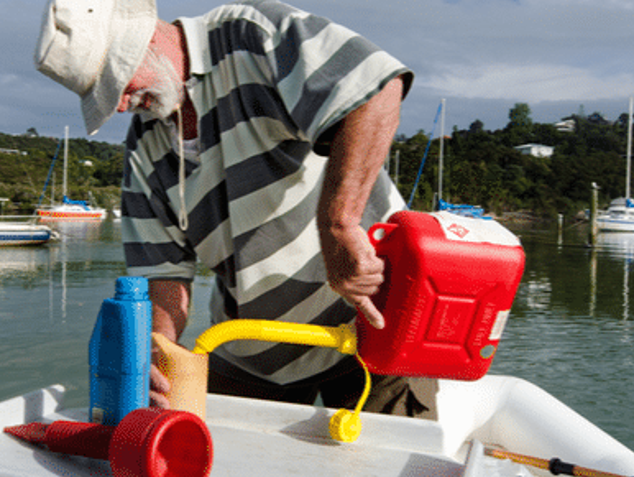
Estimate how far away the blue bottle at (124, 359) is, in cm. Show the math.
Endpoints: (120, 276), (116, 424)
Physical size ≈ 26.9 cm
Apparent size = √((120 - 116)² + (424 - 276)²) = 148 px
Focal length ≈ 710 px
Distance = focal length · physical size / apparent size = 710 · 26.9 / 148 = 129.0 cm
